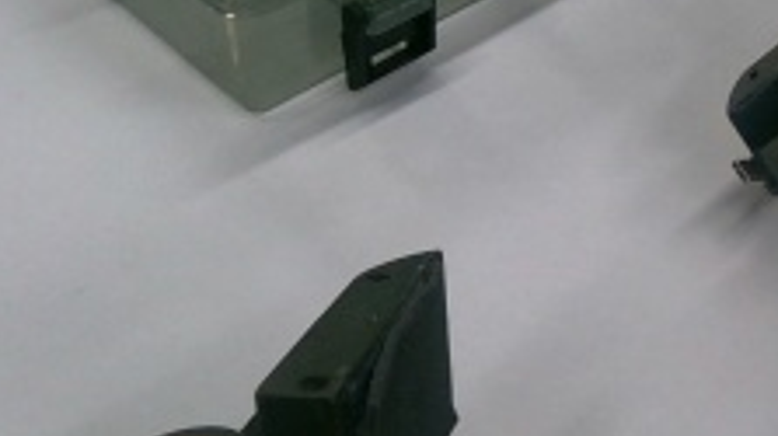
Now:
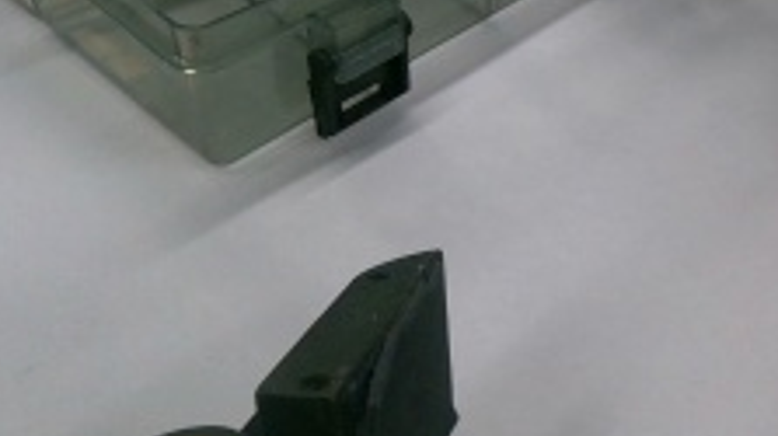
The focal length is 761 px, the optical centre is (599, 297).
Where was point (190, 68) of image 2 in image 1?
[231, 12]
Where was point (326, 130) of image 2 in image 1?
[356, 83]
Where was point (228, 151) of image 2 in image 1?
[264, 99]
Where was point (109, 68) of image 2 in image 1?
[153, 19]
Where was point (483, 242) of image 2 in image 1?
[503, 193]
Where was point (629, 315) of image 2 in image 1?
[641, 265]
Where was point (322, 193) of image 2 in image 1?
[351, 142]
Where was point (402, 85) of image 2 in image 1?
[429, 43]
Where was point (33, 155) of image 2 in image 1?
[81, 98]
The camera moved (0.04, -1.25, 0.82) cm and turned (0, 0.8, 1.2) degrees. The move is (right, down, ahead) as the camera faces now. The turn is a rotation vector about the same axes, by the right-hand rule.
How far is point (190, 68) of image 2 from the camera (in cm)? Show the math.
Same point in image 1: (231, 12)
Lens distortion: small
With the camera's turn undone = (231, 12) rotated by (0, -0.8, -1.2) degrees = (212, 18)
Disparity in y = 18 − 68 = -50 px
Pixels from centre = 18 − 297 = -279 px
Depth = (focal length × move down − pixels from centre × move ahead) ÷ disparity = (761 × (-1.25) − (-279) × 0.82) ÷ (-50) = (-951.25 − (-228.78)) ÷ (-50) = -722.47 ÷ (-50) = 14.4 cm
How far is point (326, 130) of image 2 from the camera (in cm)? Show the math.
Same point in image 1: (356, 83)
Lens distortion: small
With the camera's turn undone = (356, 83) rotated by (0, -0.8, -1.2) degrees = (340, 87)
Disparity in y = 87 − 130 = -43 px
Pixels from centre = 87 − 297 = -210 px
Depth = (focal length × move down − pixels from centre × move ahead) ÷ disparity = (761 × (-1.25) − (-210) × 0.82) ÷ (-43) = (-951.25 − (-172.2)) ÷ (-43) = -779.05 ÷ (-43) = 18.1 cm
